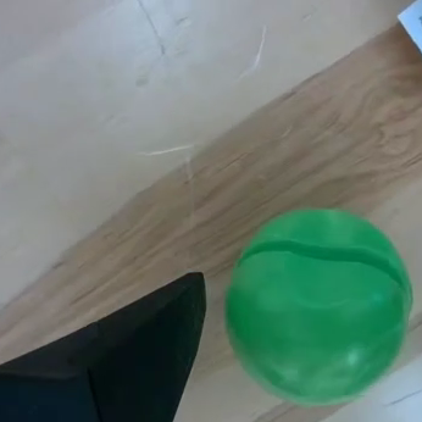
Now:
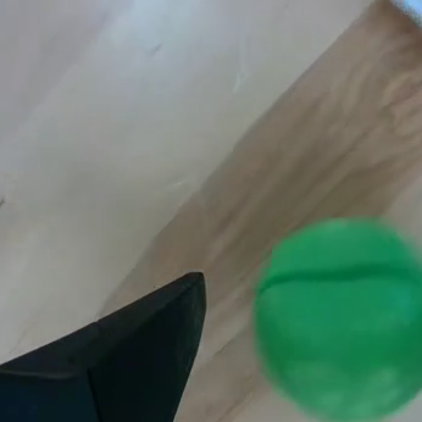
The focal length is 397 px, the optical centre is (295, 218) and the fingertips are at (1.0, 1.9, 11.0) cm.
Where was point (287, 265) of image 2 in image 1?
[276, 235]
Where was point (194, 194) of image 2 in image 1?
[183, 163]
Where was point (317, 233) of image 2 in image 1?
[308, 215]
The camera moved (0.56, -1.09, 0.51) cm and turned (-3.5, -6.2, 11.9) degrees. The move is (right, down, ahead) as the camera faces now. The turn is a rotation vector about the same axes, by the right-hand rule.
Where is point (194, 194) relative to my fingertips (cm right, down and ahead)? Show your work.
In image 1: (183, 163)
Lens distortion: small
Without the rotation = (183, 163) rotated by (3.5, 6.2, -11.9) degrees = (216, 160)
Disparity in y = 160 - 194 = -34 px
Pixels from centre = 160 - 218 = -58 px
Depth = (focal length * move down - pixels from centre * move ahead) / disparity = (397 * (-1.09) - (-58) * 0.51) / (-34) = (-432.73 - (-29.58)) / (-34) = -403.15 / (-34) = 11.9 cm
Right of the camera = (x - centre x) * depth / focal length = (194 - 295) * 11.9 / 397 = -3.0 cm
Down from the camera = (y - centre y) * depth / focal length = (194 - 218) * 11.9 / 397 = -0.7 cm
Offset = (right, down, depth) - fingertips = (-3.0, -0.7, 11.9) - (1.0, 1.9, 11.0) = (-4.0, -2.6, 0.9) cm
Between the fingers? no
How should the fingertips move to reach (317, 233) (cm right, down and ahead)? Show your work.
In image 1: (308, 215)
Lens distortion: small
Without the rotation = (308, 215) rotated by (3.5, 6.2, -11.9) degrees = (348, 184)
Disparity in y = 184 - 233 = -49 px
Pixels from centre = 184 - 218 = -34 px
Depth = (focal length * move down - pixels from centre * move ahead) / disparity = (397 * (-1.09) - (-34) * 0.51) / (-49) = (-432.73 - (-17.34)) / (-49) = -415.39 / (-49) = 8.5 cm
Right of the camera = (x - centre x) * depth / focal length = (317 - 295) * 8.5 / 397 = 0.5 cm
Down from the camera = (y - centre y) * depth / focal length = (233 - 218) * 8.5 / 397 = 0.3 cm
Offset = (right, down, depth) - fingertips = (0.5, 0.3, 8.5) - (1.0, 1.9, 11.0) = (-0.5, -1.6, -2.5) cm
Between the fingers? no
